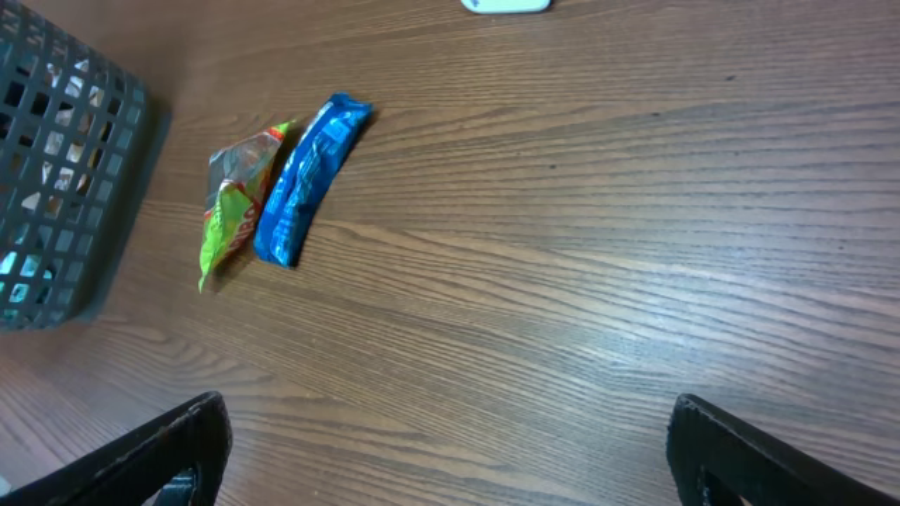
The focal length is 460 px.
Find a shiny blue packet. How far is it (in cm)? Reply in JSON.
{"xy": [319, 153], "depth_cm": 45.4}
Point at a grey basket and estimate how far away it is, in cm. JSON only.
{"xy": [82, 132], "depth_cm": 53.7}
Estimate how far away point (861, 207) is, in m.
0.27
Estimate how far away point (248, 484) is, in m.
0.44
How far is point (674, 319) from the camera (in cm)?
30.5
